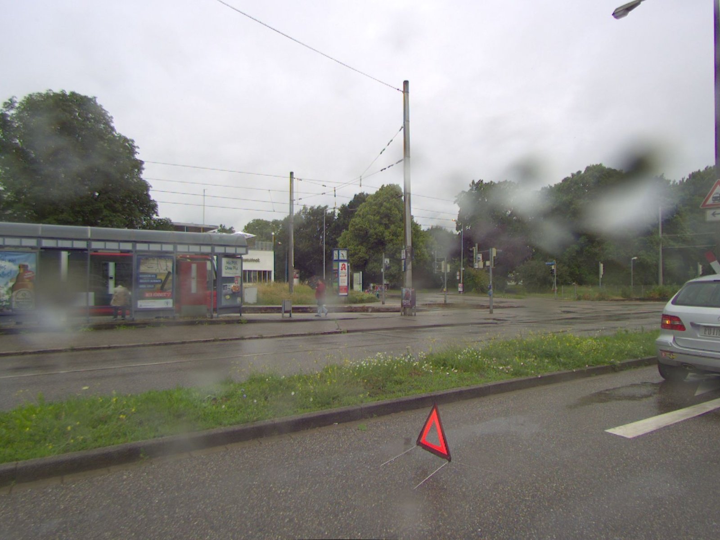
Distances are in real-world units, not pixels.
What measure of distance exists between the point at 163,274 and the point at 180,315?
151cm

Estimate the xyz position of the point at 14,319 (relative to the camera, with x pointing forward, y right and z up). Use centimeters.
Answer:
(1306, -1046, -145)

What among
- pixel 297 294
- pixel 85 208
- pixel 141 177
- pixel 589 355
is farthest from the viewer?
pixel 141 177

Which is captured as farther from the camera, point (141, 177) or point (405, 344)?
point (141, 177)

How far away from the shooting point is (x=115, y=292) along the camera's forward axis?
14.6m

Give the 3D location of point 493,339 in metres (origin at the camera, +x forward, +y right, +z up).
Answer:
(8.22, 2.45, -1.24)

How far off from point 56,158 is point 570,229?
2455 inches

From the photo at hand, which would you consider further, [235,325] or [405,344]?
[235,325]

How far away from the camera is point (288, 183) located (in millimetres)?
32679

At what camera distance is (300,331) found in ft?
46.5

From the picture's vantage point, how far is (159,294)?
1502 centimetres

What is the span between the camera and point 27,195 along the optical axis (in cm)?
3688

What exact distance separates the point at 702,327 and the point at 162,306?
1453 centimetres

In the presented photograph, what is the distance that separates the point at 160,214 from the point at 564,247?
50693mm

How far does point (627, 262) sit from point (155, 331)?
59.8m

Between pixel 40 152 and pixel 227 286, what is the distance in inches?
1289

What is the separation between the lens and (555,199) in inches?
2494

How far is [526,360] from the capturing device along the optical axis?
6914 millimetres

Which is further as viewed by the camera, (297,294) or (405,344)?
(297,294)

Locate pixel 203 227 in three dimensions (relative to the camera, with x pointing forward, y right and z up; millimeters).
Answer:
(54050, -19307, 5093)

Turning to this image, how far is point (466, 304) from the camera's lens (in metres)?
28.4

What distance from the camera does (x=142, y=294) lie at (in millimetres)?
14713

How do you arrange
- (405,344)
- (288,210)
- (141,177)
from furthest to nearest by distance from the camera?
(141,177)
(288,210)
(405,344)
